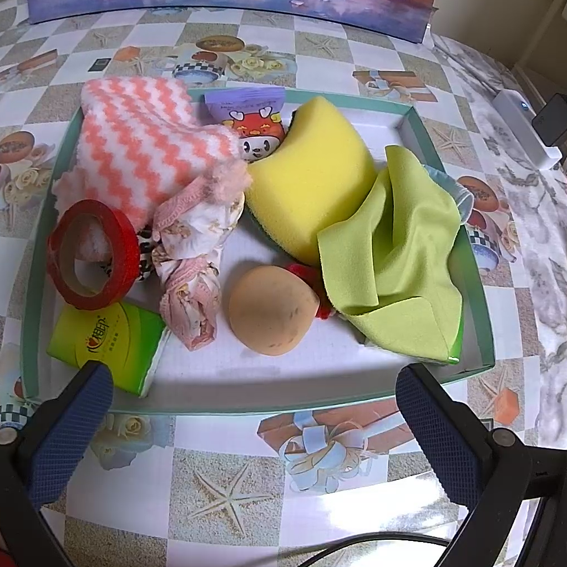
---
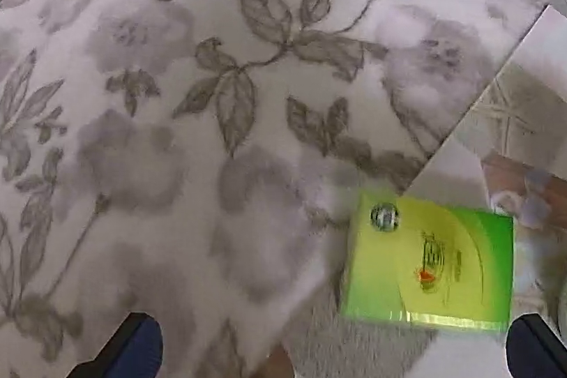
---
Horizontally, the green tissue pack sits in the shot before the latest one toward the left.
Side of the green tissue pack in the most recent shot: right.
